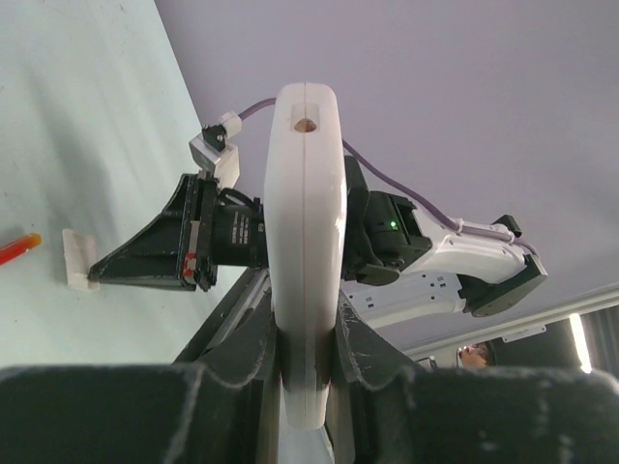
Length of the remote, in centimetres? 10.6 cm.
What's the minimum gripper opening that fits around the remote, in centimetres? 1.7 cm.
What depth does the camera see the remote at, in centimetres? 7.9 cm.
